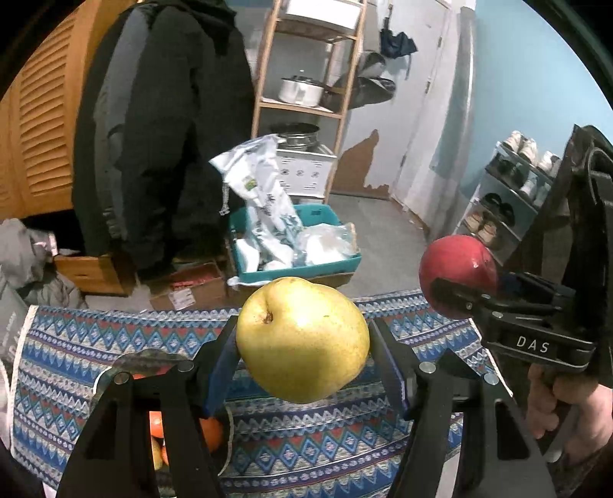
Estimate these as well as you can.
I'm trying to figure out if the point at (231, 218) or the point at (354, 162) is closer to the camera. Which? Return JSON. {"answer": "point at (231, 218)"}
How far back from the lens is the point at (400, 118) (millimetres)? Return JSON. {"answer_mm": 1454}
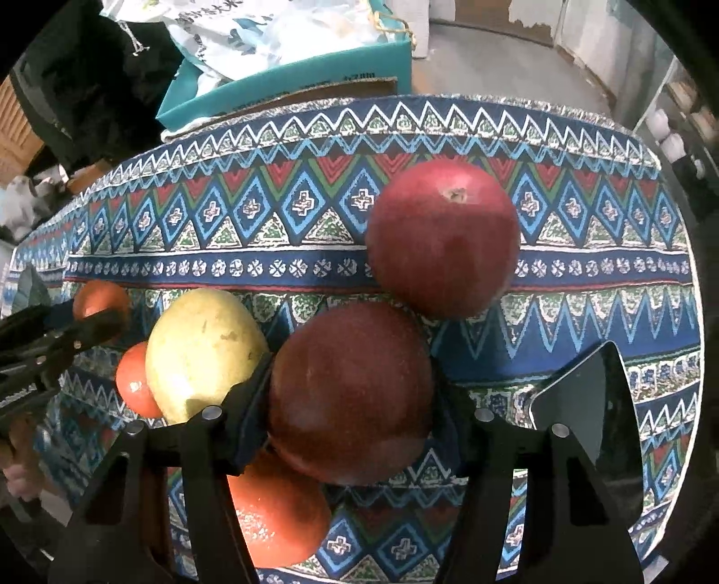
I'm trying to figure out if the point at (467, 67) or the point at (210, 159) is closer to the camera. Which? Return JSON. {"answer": "point at (210, 159)"}
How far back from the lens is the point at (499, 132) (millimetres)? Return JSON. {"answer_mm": 139}
